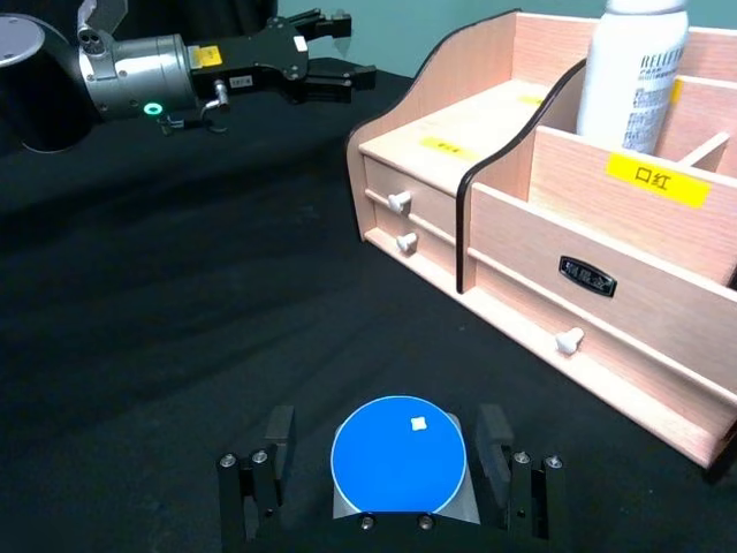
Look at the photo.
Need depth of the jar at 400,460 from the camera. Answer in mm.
181mm
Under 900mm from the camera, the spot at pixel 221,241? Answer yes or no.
yes
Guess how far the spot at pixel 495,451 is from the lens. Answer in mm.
143mm
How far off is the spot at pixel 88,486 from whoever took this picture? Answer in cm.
24.6cm
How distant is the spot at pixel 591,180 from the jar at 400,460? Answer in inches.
7.5in
